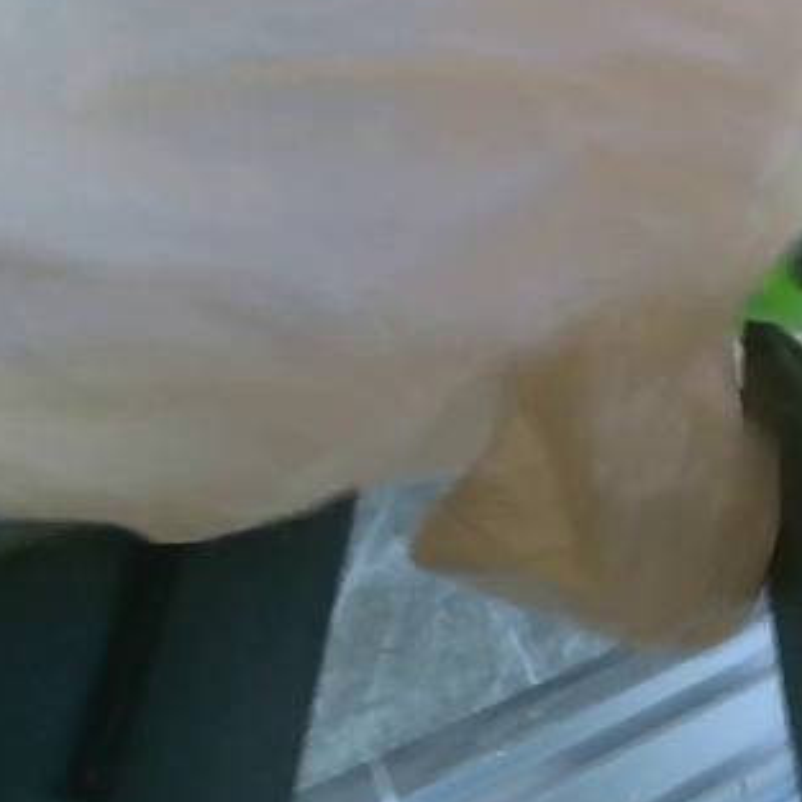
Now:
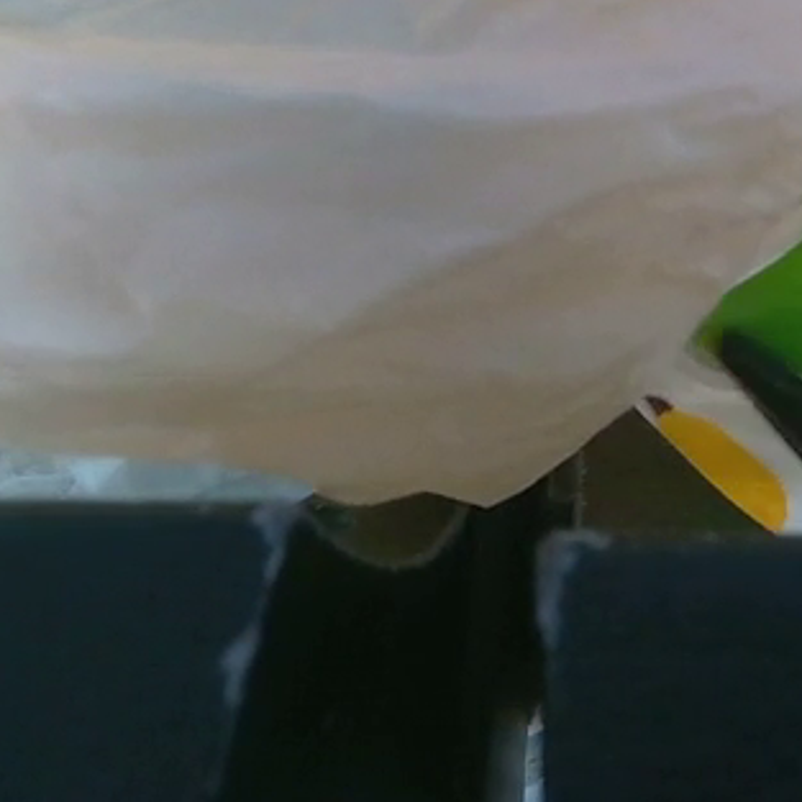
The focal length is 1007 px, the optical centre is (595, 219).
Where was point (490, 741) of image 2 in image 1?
on the gripper
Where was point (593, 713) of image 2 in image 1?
on the gripper
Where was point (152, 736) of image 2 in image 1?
on the gripper
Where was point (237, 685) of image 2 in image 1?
on the gripper
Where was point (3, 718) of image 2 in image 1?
on the gripper
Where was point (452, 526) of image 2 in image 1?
on the gripper
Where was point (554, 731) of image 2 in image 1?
on the gripper
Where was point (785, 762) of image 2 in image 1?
on the gripper
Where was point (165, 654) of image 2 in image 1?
on the gripper
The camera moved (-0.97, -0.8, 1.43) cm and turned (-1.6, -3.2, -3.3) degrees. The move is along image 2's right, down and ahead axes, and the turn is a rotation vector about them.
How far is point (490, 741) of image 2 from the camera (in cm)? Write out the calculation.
In image 1: it moves with the camera, so can't triangulate
Depth by eye: about 6.7 cm
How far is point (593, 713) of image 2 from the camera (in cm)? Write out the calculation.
In image 1: it moves with the camera, so can't triangulate
Depth by eye: about 3.0 cm
